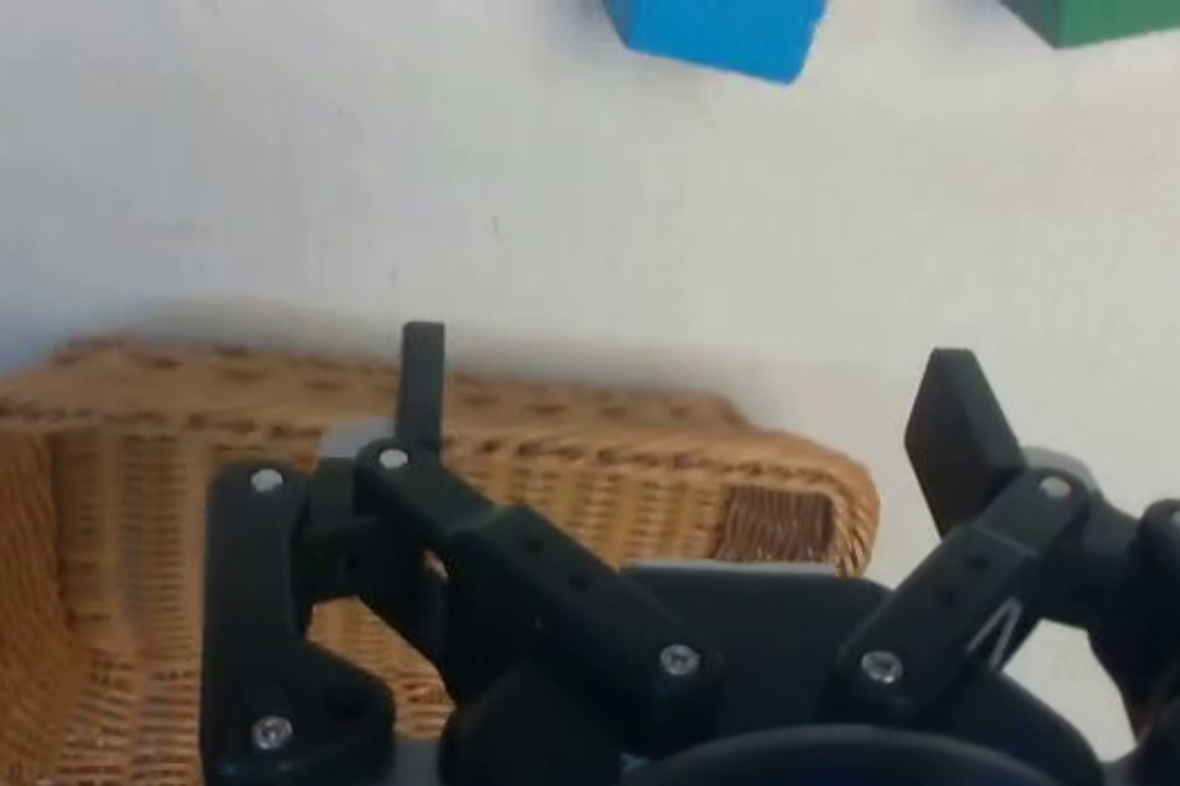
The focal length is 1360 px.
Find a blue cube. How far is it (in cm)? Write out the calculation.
Position in the image: (760, 39)
Edge pixels: (627, 41), (811, 41)
Apparent span = 811 - 627 = 184 px
Real span ≈ 4.7 cm
Depth = focal length * real span / apparent span = 1360 * 4.7 / 184 = 34.7 cm
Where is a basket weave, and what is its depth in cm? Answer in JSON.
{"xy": [64, 471], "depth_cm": 45.6}
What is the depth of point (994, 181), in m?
0.439
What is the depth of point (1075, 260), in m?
0.462
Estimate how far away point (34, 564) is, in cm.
46.7
